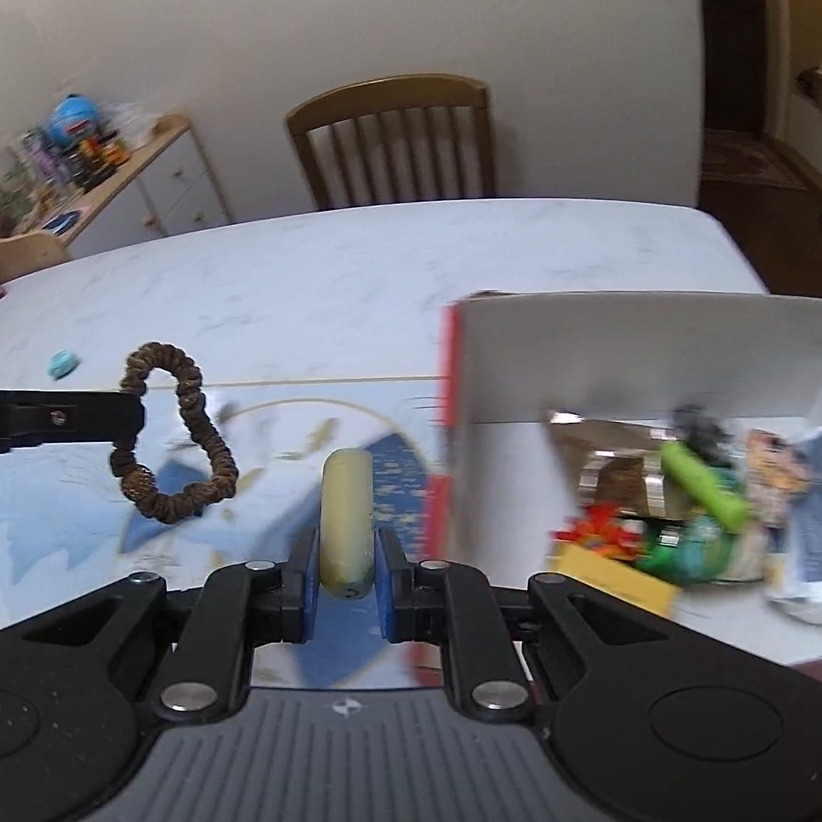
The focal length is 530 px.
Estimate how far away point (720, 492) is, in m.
0.229
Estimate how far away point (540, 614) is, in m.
0.081
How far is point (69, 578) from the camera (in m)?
0.374
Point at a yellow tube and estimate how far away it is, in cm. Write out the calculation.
Position in the image: (345, 515)
Edges: (320, 522), (373, 523)
Apparent size = sqrt((373 - 320)^2 + (523 - 522)^2) = 53 px
Real size: about 1.5 cm
Distance = focal length * real size / apparent size = 530 * 1.5 / 53 = 15.0 cm
